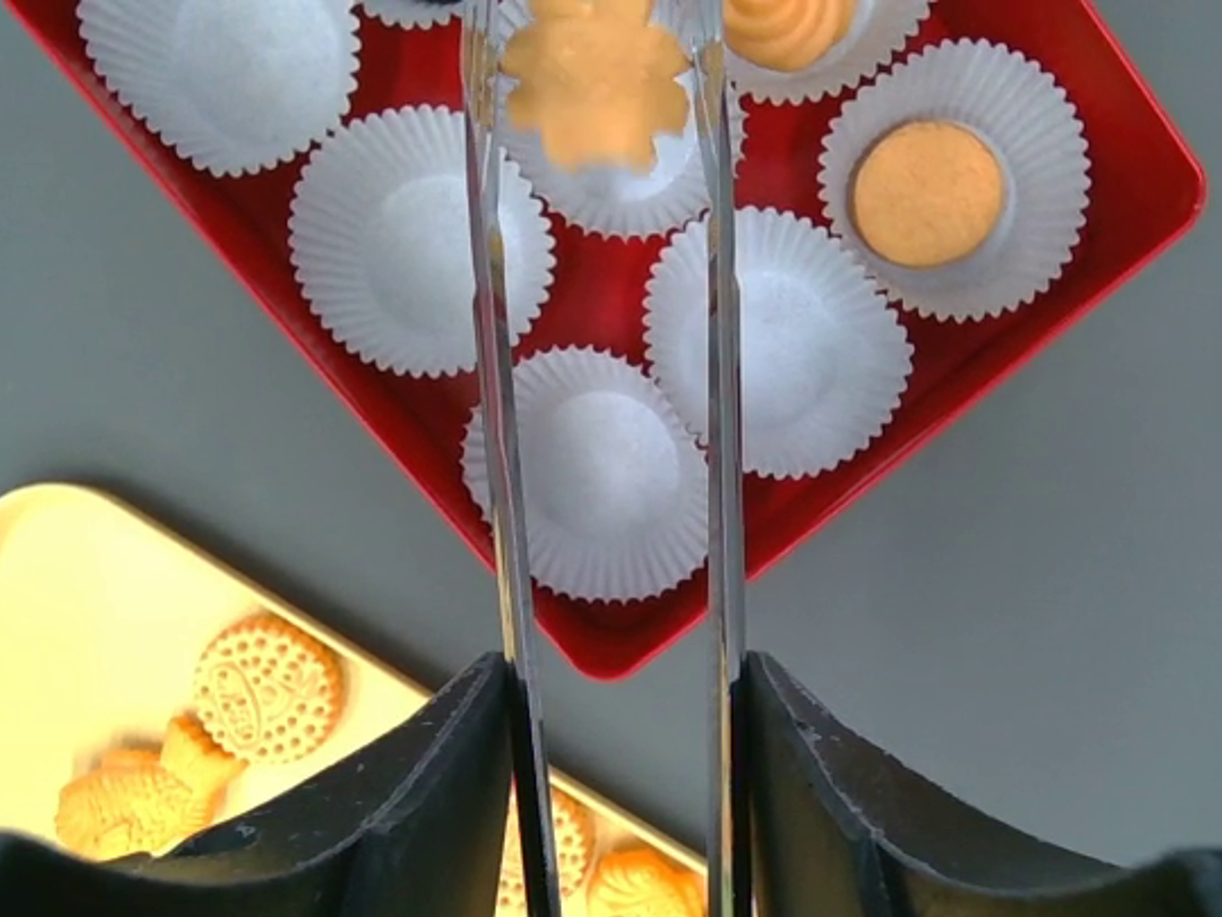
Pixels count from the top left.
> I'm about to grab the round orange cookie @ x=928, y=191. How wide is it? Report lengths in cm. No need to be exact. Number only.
4
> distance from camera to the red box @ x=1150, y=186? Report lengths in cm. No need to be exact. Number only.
22
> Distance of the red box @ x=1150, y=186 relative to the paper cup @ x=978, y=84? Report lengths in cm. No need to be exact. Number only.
5
